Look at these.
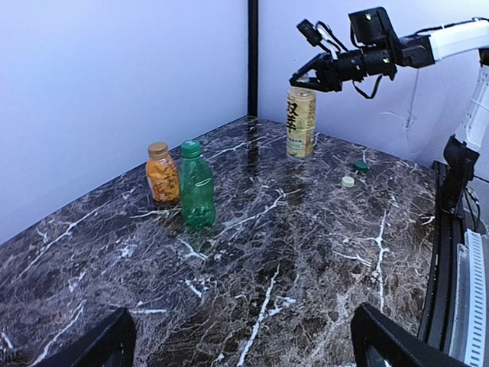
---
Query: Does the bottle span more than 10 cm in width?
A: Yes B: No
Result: B
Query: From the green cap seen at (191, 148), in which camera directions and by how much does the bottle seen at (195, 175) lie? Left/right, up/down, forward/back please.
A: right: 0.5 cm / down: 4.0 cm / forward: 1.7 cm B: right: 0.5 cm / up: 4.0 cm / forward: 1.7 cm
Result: A
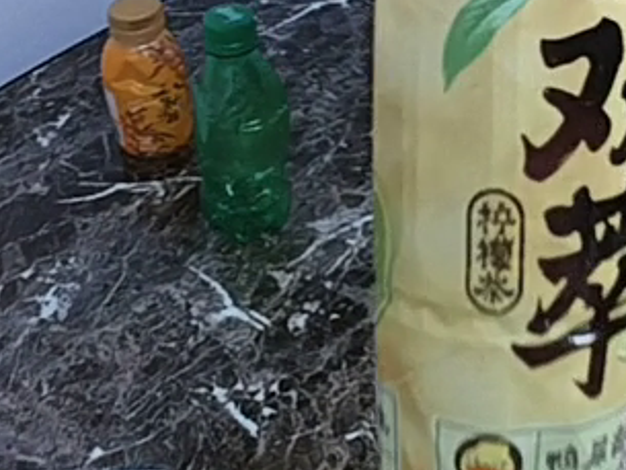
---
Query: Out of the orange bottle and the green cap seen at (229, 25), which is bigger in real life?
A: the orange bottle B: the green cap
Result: A
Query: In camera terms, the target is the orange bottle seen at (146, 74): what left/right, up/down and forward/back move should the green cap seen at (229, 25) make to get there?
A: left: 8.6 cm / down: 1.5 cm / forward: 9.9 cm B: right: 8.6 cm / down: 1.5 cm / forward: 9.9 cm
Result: A
